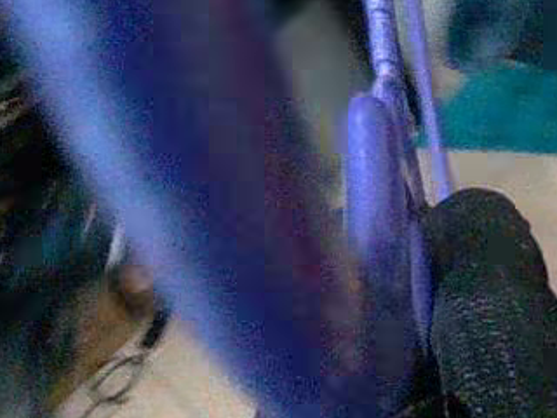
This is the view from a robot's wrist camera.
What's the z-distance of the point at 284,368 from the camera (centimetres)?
6.2 cm.
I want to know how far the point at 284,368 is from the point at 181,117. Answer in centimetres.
2.4 cm.
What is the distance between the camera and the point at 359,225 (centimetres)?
7.0 cm.
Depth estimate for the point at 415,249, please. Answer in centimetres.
7.2 cm.
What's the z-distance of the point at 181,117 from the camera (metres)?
0.050 m.
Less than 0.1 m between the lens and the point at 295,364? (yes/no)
Yes.
